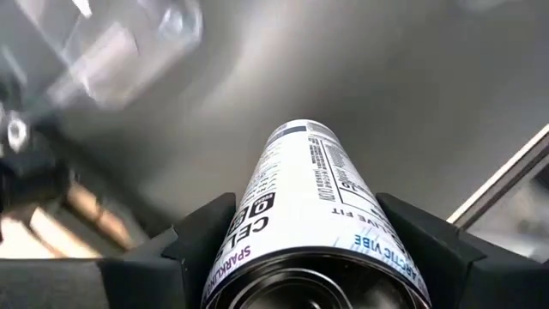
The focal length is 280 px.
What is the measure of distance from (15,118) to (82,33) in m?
0.114

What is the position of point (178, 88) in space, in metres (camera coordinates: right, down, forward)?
(-0.099, -0.069, 0.279)

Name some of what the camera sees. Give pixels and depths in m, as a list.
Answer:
- white soda can (313, 214): 0.070 m

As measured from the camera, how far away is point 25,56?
11.38 inches

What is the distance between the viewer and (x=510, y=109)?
0.831ft

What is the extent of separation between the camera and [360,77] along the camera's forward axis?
10.22 inches

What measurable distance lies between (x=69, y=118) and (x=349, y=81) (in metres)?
0.297

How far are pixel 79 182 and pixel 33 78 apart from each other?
0.396 feet

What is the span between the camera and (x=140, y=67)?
0.279m

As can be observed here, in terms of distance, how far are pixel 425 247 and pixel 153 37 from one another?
0.961ft

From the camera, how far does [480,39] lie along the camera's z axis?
24.4 centimetres

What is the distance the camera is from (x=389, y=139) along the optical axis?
26.8cm

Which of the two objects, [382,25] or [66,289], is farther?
[382,25]

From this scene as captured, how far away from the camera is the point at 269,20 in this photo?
25.8 cm

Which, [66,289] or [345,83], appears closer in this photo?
[66,289]

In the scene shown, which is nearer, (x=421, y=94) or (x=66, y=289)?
(x=66, y=289)

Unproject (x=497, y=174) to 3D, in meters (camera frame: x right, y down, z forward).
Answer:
(0.214, 0.016, 0.266)

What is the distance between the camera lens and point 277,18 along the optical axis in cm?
25.7
